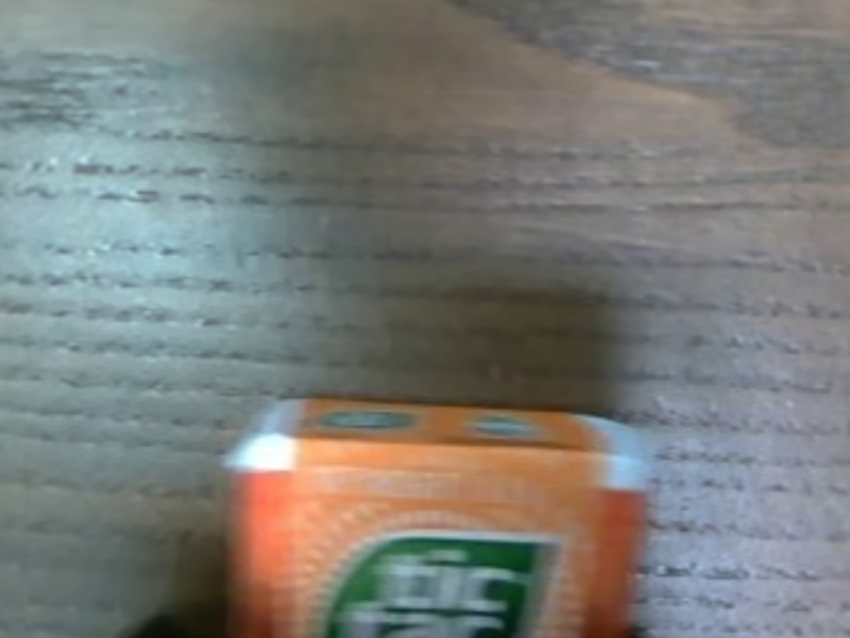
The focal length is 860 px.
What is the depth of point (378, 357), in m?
0.089
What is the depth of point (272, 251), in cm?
8.7
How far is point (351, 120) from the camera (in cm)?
8.5
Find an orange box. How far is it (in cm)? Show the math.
Position in the image: (439, 519)
Edge pixels: (237, 616), (625, 616)
Size in the image = 625 - 237 = 388 px
True size ~ 3.6 cm
Depth = focal length * true size / size in the image = 860 * 3.6 / 388 = 8.0 cm
